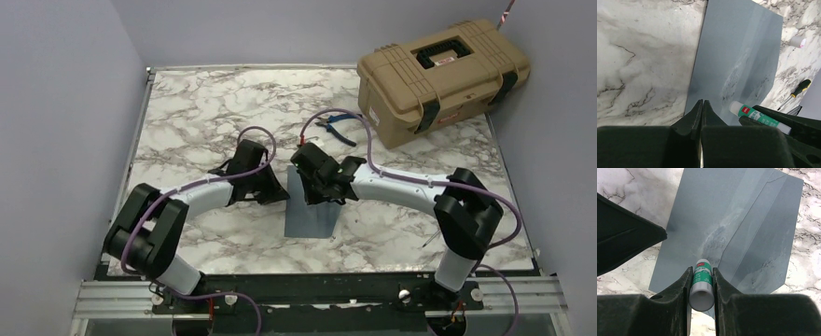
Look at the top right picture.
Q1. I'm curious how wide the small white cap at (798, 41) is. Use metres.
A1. ~0.028 m

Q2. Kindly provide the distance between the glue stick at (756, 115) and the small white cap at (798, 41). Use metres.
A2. ~0.188 m

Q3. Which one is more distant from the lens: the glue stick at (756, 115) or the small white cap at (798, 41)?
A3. the small white cap

